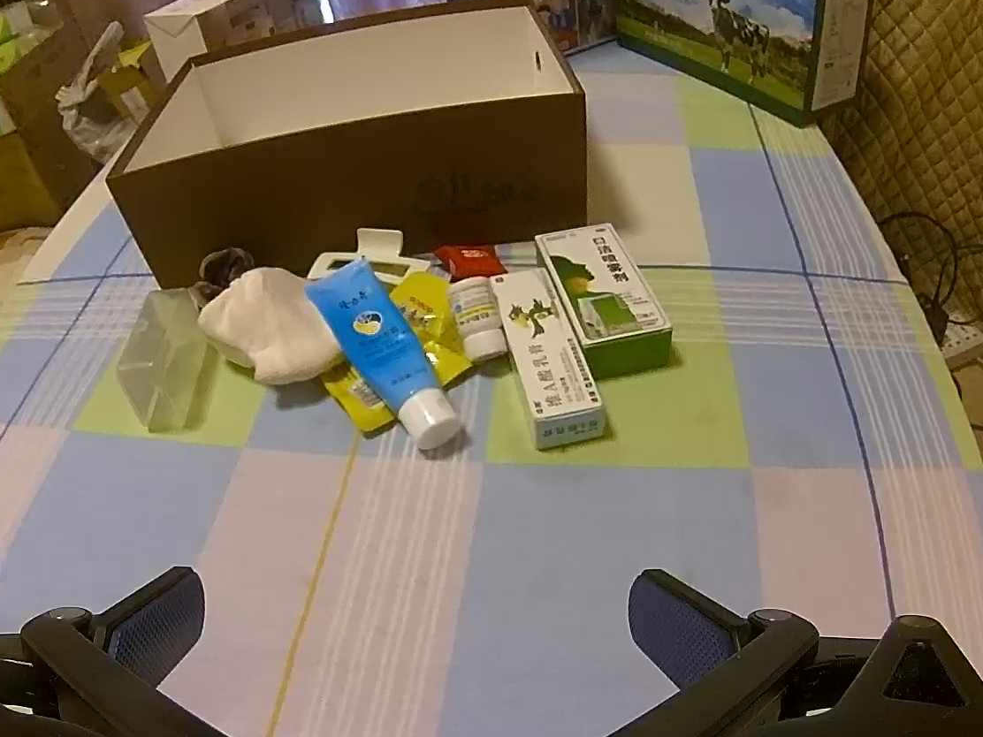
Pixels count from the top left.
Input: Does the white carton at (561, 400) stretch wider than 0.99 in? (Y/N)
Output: Y.
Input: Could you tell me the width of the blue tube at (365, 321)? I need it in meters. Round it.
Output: 0.04 m.
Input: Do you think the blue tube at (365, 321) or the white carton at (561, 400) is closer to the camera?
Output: The white carton.
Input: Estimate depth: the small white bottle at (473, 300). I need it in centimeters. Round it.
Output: 39 cm.
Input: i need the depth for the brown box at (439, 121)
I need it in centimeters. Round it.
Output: 40 cm.
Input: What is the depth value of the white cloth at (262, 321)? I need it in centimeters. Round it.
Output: 40 cm.
